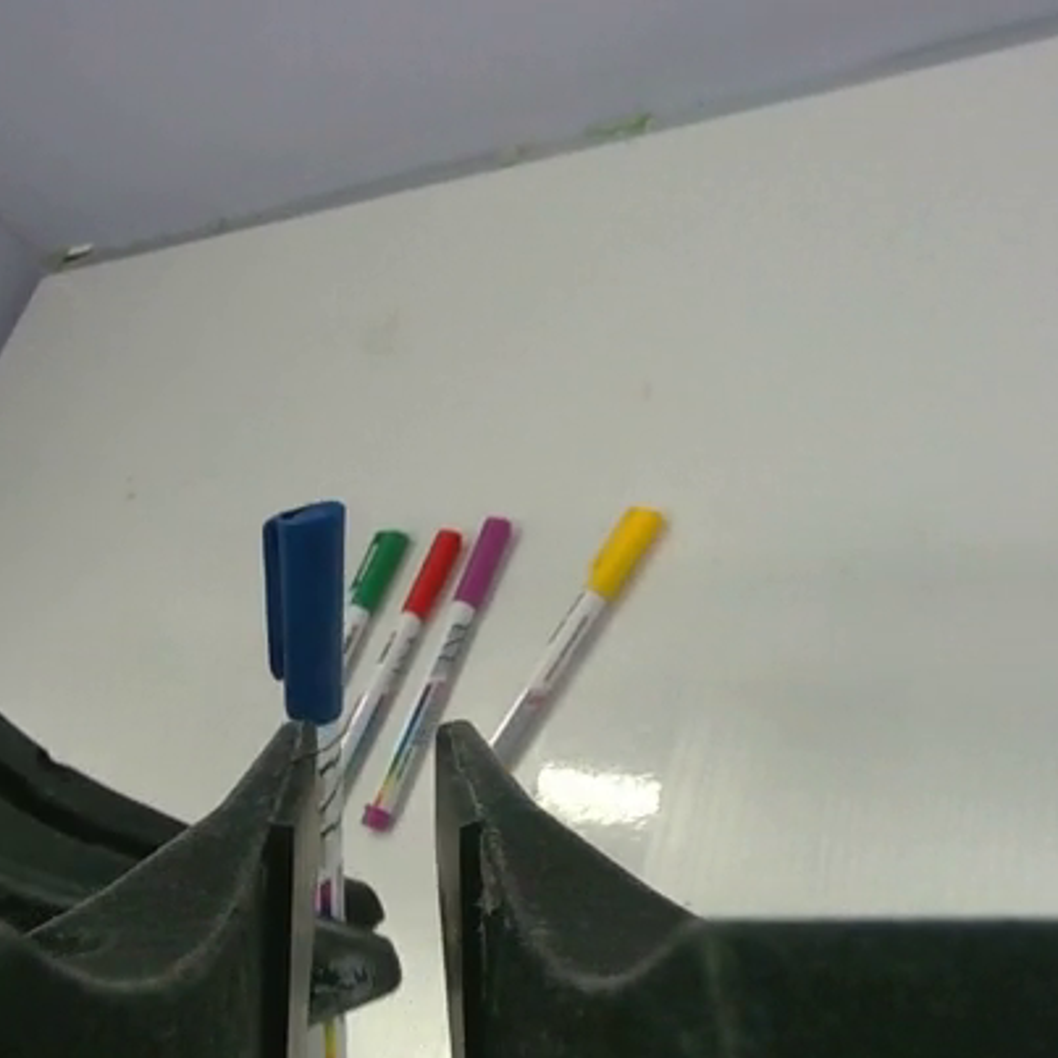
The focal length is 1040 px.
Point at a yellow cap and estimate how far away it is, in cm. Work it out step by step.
Location: (639, 529)
Edges: (596, 591), (650, 510)
Apparent span = √((650 − 596)² + (591 − 510)²) = 97 px
Real span ≈ 3.9 cm
Distance from the camera = focal length × real span / apparent span = 1040 × 3.9 / 97 = 41.8 cm
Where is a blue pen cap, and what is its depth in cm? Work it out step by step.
Location: (305, 536)
Edges: (266, 613), (342, 613)
Apparent span = 342 − 266 = 76 px
Real span ≈ 1.4 cm
Distance from the camera = focal length × real span / apparent span = 1040 × 1.4 / 76 = 19.2 cm
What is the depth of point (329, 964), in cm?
21.1
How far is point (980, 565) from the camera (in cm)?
33.8
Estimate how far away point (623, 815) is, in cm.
36.0
